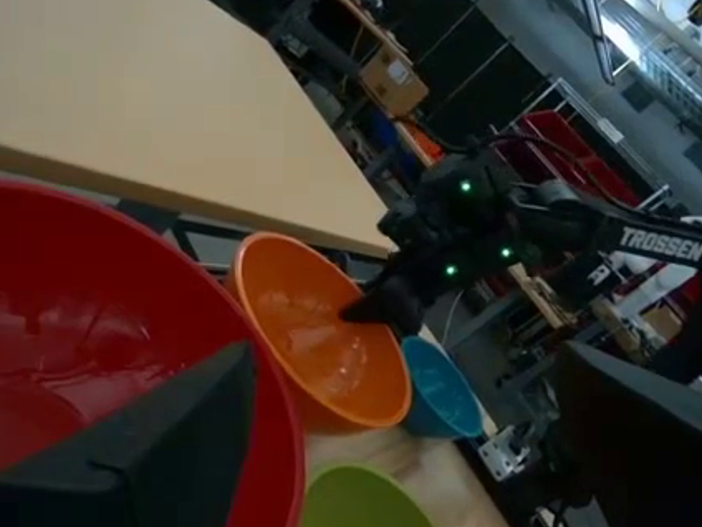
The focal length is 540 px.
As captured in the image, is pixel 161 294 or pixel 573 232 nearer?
pixel 161 294

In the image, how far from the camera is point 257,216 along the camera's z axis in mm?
685

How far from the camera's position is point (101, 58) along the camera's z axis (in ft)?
2.13

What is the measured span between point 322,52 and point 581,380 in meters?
3.57

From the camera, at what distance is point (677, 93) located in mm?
4349

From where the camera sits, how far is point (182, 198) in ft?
1.93

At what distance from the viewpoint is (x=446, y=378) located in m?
0.73

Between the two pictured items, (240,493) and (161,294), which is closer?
(240,493)

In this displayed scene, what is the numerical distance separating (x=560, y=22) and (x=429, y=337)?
466.5 centimetres

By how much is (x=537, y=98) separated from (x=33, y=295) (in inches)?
163.50

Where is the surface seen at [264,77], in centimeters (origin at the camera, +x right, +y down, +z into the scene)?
(-17.8, -38.1, 110.9)

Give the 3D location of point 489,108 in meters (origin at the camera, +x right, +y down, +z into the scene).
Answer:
(1.053, -1.178, 4.069)

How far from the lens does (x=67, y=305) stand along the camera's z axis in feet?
1.09

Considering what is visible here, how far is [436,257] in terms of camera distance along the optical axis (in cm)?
55.0

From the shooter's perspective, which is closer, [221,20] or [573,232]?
[573,232]

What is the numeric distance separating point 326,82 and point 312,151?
2767 mm

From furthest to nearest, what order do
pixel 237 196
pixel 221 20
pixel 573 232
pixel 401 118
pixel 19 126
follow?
1. pixel 401 118
2. pixel 221 20
3. pixel 237 196
4. pixel 573 232
5. pixel 19 126

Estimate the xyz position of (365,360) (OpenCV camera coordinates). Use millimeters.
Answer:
(15, 100, 550)

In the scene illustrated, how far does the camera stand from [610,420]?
0.09 m

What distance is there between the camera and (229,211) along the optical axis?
25.47 inches

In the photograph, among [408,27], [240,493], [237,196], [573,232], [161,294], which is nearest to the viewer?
[240,493]

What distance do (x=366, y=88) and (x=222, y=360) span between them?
118.55 inches

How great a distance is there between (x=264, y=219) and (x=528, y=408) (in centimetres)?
314.8
